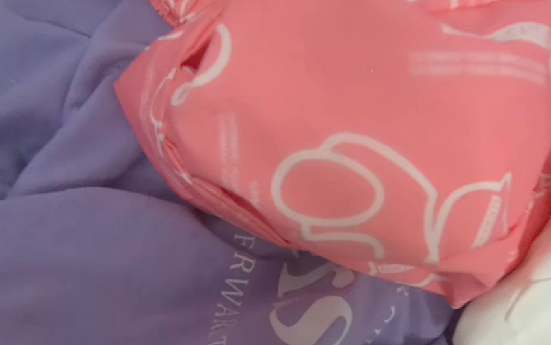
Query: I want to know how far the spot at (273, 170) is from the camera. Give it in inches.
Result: 4.1
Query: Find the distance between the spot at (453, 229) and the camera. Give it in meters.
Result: 0.103
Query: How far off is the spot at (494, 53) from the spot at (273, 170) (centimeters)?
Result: 6.1
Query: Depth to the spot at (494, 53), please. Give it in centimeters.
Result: 10.8
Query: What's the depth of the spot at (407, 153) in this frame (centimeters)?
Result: 10.2
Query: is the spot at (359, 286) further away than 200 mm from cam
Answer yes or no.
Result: No.
